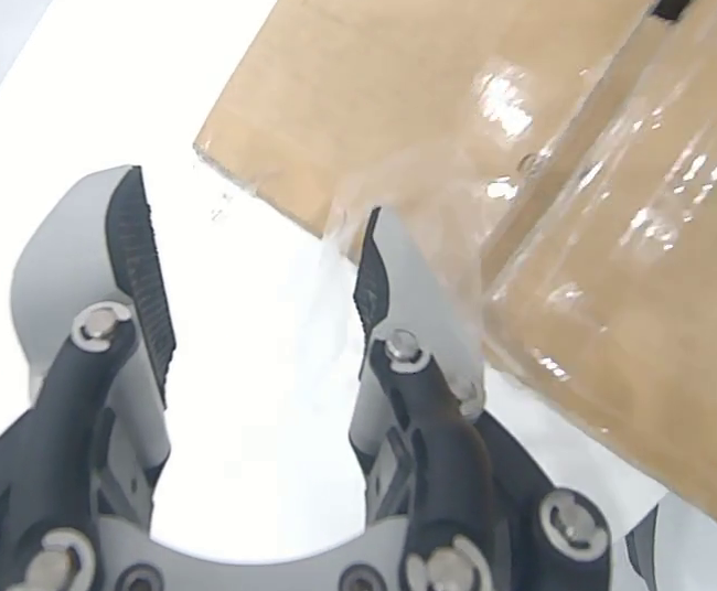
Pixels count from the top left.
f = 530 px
Query: Quick one: depth of pixel (701, 393) in cm? Roughly is fine. Number only.
Result: 16
Query: Looking at this photo, what's the depth of pixel (293, 49) in cm? Roughly is fine. Number only.
Result: 19
Query: Judge whether pixel (128, 248) lies more than 23 cm away from the camera.
Result: No
Query: Between pixel (381, 539) and pixel (642, 54), which is nearer the lens?
Result: pixel (381, 539)
Query: Which is nearer in depth, pixel (76, 76) or pixel (385, 165)?
Result: pixel (385, 165)
